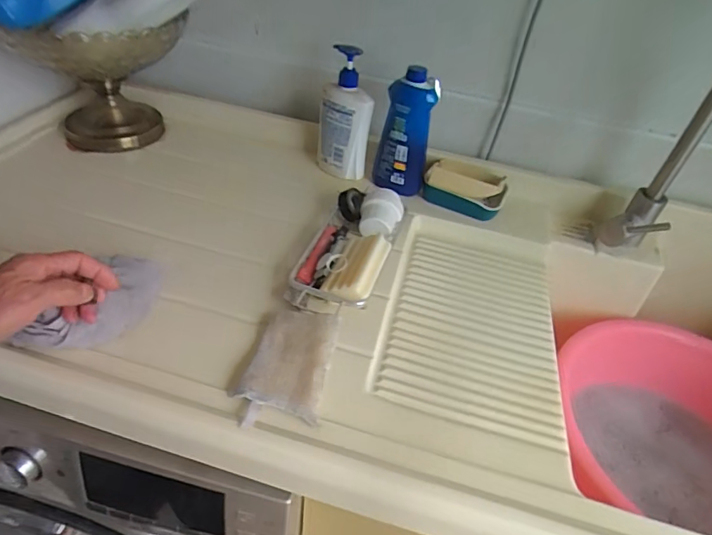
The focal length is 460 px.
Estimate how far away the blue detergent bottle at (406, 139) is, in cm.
72.5
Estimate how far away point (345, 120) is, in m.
0.718
